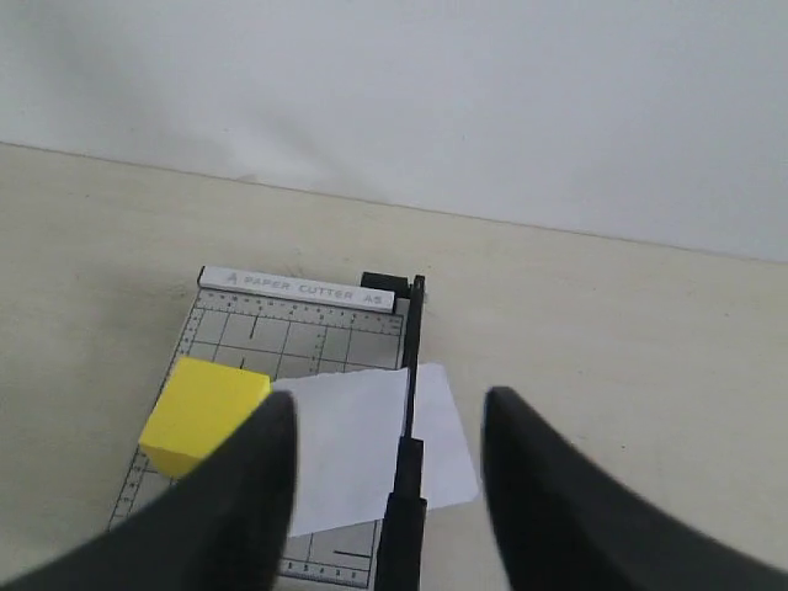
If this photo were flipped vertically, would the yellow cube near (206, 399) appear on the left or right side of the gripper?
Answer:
left
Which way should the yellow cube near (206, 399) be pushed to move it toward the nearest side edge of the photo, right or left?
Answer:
left
